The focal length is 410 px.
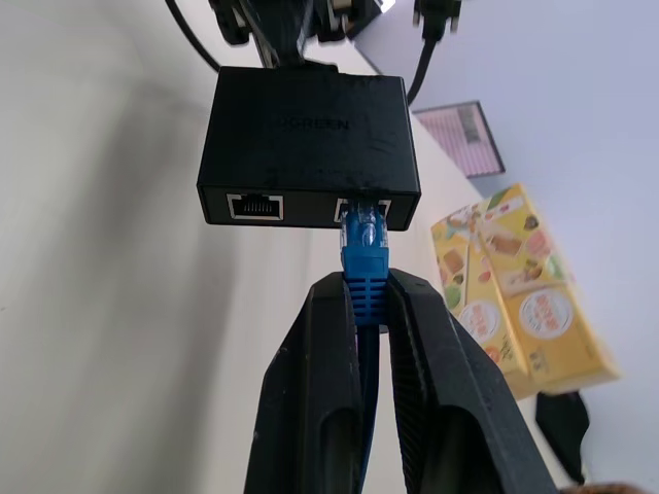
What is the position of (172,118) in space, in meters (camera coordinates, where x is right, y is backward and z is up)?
(-0.093, -0.249, 0.079)

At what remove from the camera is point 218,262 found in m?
0.224

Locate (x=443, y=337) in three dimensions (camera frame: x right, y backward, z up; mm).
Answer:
(20, -69, -15)

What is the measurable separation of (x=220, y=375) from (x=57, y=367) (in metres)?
0.069

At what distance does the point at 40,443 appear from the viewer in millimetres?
131

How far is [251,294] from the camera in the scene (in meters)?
0.231

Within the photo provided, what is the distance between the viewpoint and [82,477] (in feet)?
0.442

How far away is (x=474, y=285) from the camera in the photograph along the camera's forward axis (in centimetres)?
42.8

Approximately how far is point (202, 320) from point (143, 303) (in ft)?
0.098

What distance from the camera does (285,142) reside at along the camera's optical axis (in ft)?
0.397

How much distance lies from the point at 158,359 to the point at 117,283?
3.7cm

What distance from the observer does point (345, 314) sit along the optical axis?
7.5 cm

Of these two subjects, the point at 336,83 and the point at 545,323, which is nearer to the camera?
the point at 336,83

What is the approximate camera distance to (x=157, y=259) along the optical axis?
195mm

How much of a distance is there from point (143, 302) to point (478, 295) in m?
0.338

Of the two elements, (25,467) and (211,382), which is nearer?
(25,467)

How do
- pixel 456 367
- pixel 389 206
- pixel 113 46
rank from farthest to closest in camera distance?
pixel 113 46
pixel 389 206
pixel 456 367

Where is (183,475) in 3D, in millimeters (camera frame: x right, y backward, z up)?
(-55, -156, -89)

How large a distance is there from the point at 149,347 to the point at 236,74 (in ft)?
0.380

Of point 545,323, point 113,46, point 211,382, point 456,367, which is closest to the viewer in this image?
point 456,367

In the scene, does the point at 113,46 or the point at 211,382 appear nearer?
the point at 211,382

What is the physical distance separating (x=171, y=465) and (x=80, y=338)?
0.060 metres

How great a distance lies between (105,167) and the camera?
0.197 m
